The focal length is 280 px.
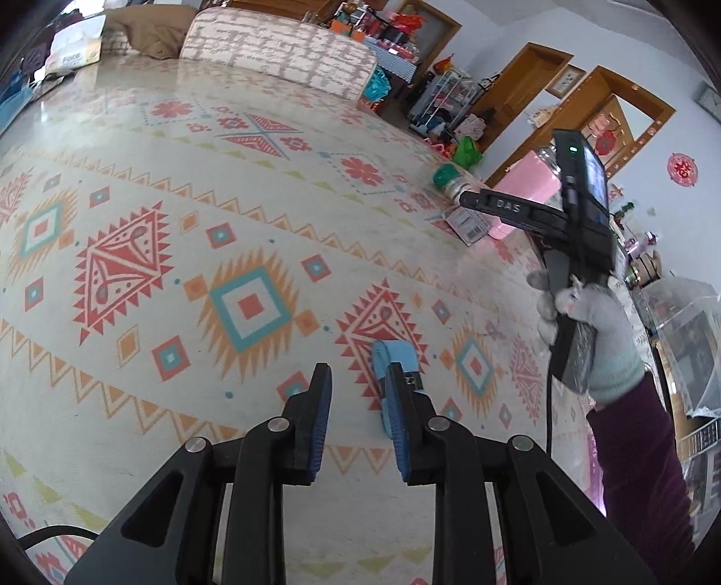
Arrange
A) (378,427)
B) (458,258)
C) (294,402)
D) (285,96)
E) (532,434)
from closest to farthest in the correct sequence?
1. (294,402)
2. (378,427)
3. (532,434)
4. (458,258)
5. (285,96)

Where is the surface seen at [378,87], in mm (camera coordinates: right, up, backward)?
(151, 1706, -1747)

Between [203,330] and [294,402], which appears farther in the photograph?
[203,330]

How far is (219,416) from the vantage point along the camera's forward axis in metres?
0.116

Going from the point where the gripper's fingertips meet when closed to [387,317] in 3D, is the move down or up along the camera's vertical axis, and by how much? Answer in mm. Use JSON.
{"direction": "up", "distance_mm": 22}

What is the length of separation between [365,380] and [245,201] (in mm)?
159

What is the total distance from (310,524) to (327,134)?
0.388 m

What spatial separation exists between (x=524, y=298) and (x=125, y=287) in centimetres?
43.0

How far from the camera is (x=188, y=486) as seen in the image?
4.5 cm

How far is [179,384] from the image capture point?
0.370ft

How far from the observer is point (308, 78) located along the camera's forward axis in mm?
419

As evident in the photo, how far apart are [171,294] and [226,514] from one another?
12.0 cm

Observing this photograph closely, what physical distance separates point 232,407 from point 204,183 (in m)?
0.170

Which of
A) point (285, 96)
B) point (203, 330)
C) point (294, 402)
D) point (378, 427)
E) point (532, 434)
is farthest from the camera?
point (285, 96)

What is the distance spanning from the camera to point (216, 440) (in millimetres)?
109

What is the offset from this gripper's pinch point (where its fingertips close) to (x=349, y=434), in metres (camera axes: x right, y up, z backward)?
(-0.006, -0.041, -0.012)

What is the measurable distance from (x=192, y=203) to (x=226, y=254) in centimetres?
5.6

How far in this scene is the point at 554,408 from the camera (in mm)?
254

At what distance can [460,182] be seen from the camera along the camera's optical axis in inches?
13.53

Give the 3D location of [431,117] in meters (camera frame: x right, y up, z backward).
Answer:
(0.944, 2.386, -2.980)

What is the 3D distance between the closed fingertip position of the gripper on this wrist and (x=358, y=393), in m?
0.036

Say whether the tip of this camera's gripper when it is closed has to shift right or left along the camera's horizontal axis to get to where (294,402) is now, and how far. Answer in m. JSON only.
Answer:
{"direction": "left", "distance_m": 0.021}

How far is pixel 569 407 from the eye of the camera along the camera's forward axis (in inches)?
10.87

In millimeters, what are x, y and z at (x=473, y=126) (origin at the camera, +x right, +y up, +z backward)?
(1435, 2176, -2767)

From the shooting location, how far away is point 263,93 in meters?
0.312

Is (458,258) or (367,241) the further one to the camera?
(458,258)

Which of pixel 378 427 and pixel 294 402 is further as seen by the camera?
pixel 378 427
